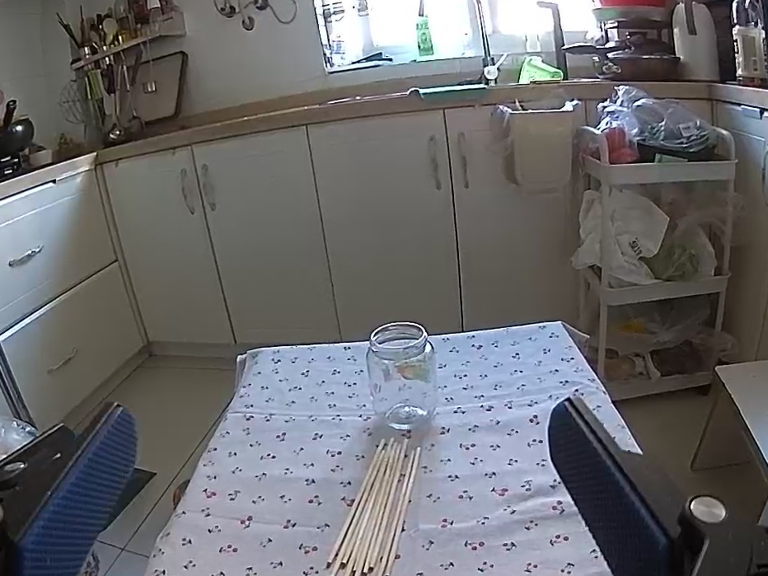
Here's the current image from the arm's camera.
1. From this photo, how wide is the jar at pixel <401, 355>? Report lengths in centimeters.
8.1 centimeters
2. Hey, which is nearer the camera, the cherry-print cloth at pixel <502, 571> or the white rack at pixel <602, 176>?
the cherry-print cloth
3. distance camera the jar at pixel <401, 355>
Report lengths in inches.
22.7 inches
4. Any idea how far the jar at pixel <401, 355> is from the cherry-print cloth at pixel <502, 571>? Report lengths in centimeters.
27.3 centimeters
